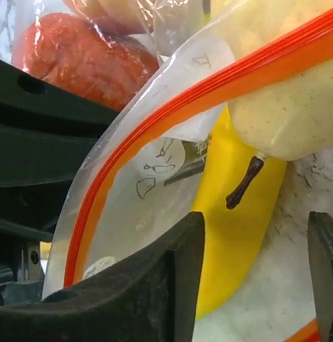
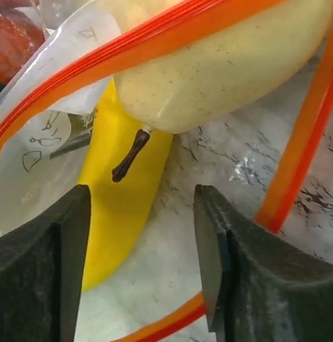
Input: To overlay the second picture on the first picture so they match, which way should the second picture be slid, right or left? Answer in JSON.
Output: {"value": "right"}
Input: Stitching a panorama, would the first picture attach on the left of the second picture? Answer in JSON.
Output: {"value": "yes"}
